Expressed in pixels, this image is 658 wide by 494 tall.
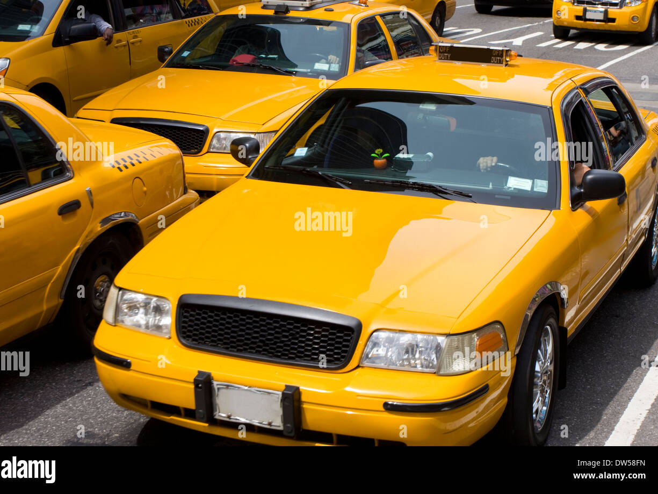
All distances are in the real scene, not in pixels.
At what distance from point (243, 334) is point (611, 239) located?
7.77ft

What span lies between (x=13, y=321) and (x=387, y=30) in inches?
225

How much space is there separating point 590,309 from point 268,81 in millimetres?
4150

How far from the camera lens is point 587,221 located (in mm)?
4423

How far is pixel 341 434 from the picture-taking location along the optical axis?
331 centimetres

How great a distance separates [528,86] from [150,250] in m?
2.27

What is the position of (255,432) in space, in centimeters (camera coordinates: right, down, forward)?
(-29, 73, 346)

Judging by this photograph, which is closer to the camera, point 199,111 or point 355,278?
point 355,278

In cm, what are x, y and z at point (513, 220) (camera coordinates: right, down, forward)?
(87, -13, 412)

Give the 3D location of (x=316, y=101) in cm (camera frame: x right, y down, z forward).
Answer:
(-7, -87, 523)

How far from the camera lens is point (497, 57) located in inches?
209

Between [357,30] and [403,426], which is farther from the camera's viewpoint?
[357,30]

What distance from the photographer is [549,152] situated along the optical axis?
4.48m

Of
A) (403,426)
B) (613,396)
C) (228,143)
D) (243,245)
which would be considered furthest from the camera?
(228,143)

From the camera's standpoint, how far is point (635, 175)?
5.35 meters

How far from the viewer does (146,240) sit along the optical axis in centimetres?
529

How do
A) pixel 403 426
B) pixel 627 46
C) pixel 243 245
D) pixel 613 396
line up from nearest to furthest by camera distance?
pixel 403 426, pixel 243 245, pixel 613 396, pixel 627 46

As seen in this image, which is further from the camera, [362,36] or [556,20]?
[556,20]

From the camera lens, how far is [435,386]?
3270 millimetres

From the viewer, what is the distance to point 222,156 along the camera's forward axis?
699 cm

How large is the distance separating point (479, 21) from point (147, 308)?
1885 centimetres

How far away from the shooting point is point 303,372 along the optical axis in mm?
3372

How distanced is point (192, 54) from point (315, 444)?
595cm
